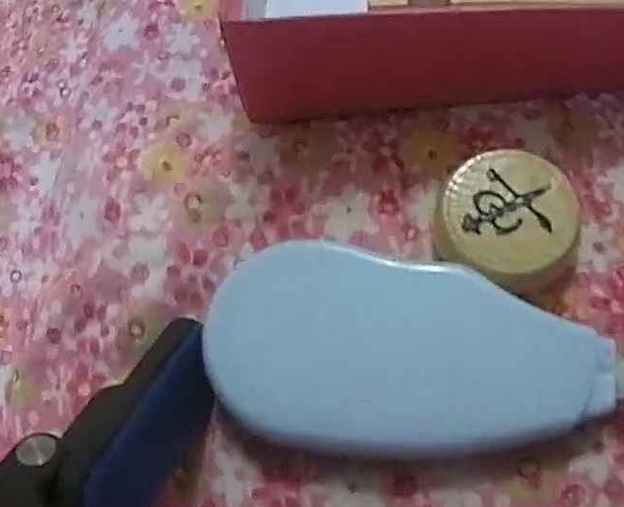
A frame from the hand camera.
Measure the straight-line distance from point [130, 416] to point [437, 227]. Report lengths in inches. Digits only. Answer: 2.7
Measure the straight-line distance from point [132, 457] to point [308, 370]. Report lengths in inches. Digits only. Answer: 1.4
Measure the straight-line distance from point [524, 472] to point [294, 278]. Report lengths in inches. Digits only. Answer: 2.2
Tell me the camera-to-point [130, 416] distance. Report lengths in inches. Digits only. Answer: 3.6
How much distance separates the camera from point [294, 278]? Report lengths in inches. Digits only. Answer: 4.3
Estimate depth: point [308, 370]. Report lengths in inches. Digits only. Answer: 4.0
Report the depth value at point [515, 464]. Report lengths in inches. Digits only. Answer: 4.0
